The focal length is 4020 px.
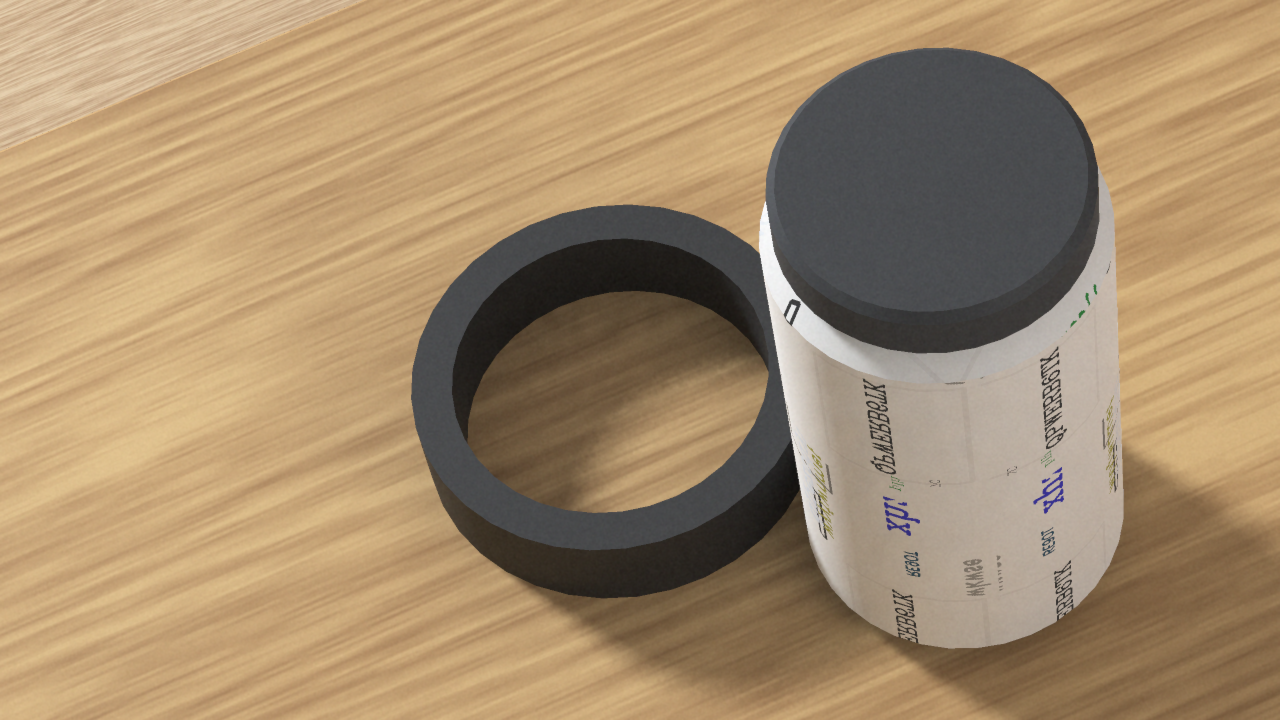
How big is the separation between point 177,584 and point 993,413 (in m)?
0.230

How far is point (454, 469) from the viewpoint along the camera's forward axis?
94.6cm

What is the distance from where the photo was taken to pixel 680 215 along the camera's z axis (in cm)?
97.6

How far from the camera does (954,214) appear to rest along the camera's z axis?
82.1 centimetres

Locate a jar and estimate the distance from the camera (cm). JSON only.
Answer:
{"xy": [948, 344], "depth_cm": 81.7}

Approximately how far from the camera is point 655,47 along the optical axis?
3.386 feet

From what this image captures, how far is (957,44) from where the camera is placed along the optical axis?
102.1 centimetres

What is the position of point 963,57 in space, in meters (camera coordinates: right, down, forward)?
(0.068, -0.063, 0.841)

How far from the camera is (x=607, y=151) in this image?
101.7cm

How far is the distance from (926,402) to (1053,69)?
0.205 meters

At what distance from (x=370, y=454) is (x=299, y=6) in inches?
49.84

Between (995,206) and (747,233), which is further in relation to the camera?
(747,233)

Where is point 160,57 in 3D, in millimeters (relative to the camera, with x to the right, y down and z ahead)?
(-264, -167, 2213)

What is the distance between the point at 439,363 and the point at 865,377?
0.163 m

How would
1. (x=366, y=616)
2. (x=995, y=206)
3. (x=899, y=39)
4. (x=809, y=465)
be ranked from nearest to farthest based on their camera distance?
(x=995, y=206), (x=809, y=465), (x=366, y=616), (x=899, y=39)

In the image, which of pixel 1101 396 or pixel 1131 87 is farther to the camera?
pixel 1131 87

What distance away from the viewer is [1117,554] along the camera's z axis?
0.941 metres

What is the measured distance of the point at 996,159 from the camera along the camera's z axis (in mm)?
827
